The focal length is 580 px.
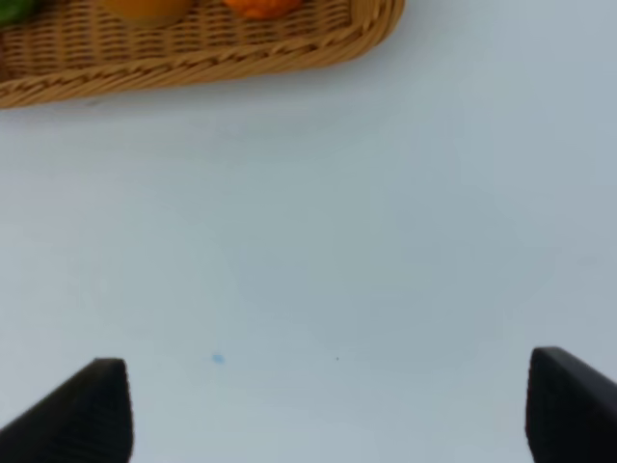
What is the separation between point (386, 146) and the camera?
378 millimetres

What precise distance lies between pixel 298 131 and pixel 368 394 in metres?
0.175

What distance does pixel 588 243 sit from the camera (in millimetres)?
351

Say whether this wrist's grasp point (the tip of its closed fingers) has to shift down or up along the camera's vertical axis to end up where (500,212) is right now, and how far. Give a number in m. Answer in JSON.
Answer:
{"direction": "up", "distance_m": 0.045}

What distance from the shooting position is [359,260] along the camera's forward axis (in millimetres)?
369

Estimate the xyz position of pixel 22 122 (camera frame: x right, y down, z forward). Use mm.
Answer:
(-202, -81, 418)

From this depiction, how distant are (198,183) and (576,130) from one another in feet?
0.798

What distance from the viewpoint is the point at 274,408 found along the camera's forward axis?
36.3 cm

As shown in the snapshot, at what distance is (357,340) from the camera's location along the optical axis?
36.2cm

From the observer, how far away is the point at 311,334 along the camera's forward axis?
0.367 m

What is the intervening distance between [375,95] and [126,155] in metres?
0.175

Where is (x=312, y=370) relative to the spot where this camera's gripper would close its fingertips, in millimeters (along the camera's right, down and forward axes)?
(-1, 54, 244)

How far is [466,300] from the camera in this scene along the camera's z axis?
35.6 cm

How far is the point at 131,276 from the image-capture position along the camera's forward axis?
1.279 ft

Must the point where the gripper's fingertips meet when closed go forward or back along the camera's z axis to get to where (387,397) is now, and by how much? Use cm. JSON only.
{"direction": "forward", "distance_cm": 23.5}

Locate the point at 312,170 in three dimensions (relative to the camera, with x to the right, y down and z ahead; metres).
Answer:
(0.004, -0.043, 0.383)

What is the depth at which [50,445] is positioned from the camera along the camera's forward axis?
0.094m

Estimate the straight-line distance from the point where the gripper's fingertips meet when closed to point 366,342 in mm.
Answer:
246

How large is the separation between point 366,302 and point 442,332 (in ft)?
0.160

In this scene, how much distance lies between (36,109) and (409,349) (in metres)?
0.307

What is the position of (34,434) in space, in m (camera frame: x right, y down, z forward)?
(-0.042, 0.031, 0.091)

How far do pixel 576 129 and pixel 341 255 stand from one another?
0.536 feet
